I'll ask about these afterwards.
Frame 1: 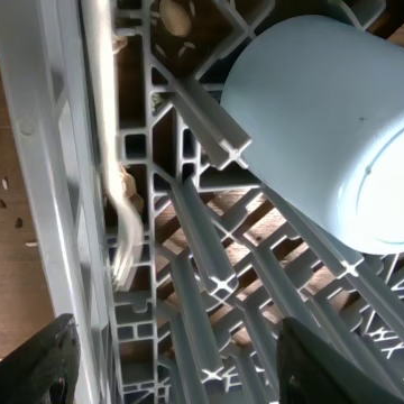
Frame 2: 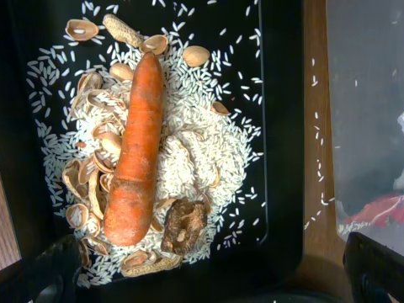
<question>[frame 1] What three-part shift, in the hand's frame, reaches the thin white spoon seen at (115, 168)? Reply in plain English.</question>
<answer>You'd move 1.2 in to the left, 0.3 in up and 4.3 in forward.</answer>
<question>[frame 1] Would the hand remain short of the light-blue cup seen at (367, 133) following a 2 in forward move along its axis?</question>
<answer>No.</answer>
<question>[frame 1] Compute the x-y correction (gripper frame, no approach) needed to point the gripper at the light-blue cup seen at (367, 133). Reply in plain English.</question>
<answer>Shift it 2.2 in to the right and 1.8 in up.</answer>
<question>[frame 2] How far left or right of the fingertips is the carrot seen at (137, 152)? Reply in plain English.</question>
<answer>Looks like 1.9 in to the left.</answer>
